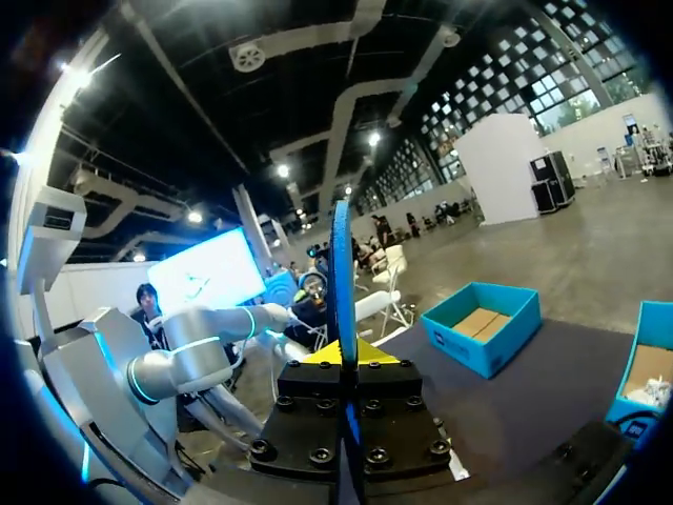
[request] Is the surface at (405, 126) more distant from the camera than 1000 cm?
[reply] no
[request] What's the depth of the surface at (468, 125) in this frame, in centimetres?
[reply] 494
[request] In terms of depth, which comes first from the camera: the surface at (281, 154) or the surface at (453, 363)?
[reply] surface at (453, 363)
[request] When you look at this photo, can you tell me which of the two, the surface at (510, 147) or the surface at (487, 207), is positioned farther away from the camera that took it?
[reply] surface at (487, 207)
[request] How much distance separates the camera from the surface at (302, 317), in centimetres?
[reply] 276
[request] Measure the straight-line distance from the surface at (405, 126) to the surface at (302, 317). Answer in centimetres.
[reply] 694
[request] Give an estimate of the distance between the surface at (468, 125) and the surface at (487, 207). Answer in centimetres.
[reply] 250
